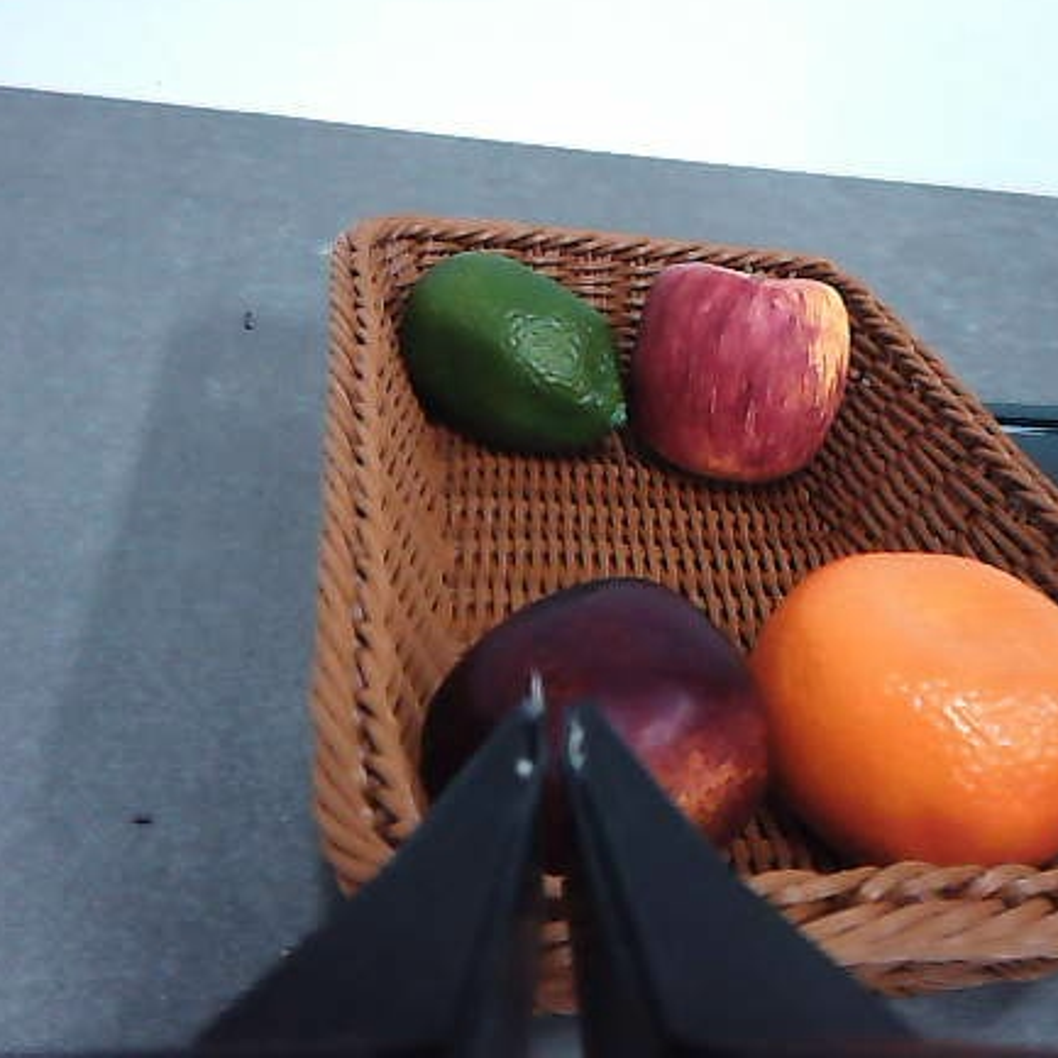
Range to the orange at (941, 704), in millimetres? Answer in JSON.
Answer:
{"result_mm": 217}
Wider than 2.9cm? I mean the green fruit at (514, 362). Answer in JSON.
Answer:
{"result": true}
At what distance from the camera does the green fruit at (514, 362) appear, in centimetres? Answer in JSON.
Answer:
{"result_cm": 35}
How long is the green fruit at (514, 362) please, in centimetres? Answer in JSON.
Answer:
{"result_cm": 8}
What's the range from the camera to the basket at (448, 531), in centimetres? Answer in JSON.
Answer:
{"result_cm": 33}
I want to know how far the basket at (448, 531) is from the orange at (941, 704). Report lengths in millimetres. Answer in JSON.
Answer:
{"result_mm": 160}
